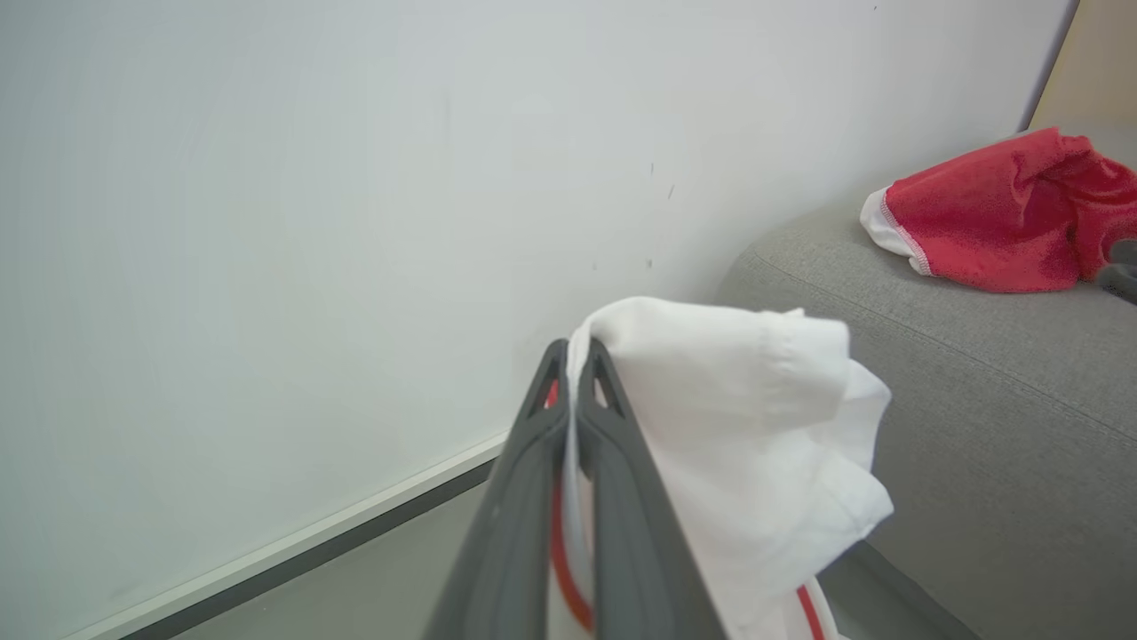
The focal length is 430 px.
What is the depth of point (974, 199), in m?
0.34
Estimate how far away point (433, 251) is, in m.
0.43
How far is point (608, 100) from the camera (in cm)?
44.8
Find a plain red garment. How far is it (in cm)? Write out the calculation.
Position in the image: (1016, 212)
Opposite edges: (993, 145), (1040, 290)
Apparent size = √((1040 − 993)² + (290 − 145)²) = 152 px
Actual size ≈ 12.4 cm
Depth = focal length × actual size ÷ apparent size = 430 × 12.4 ÷ 152 = 35.1 cm
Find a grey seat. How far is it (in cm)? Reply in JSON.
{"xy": [1008, 367], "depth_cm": 30.5}
